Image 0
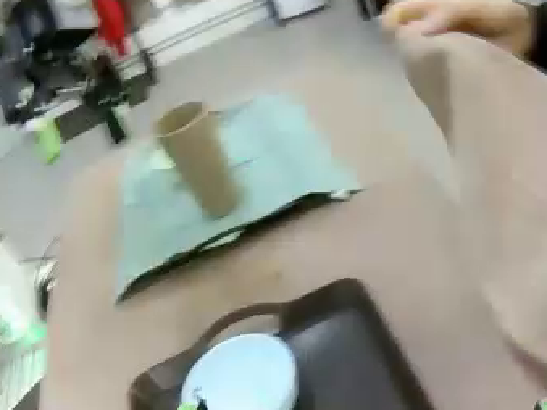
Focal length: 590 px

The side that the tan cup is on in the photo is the left.
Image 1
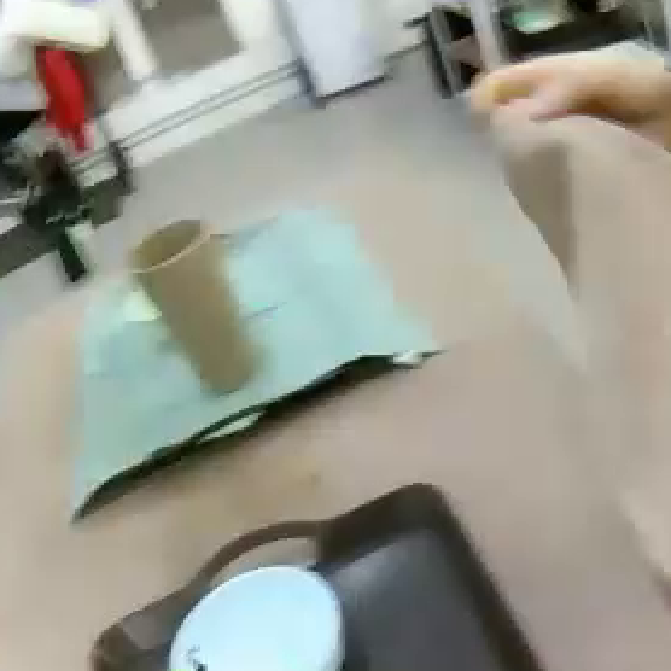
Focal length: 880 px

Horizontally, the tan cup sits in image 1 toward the left.
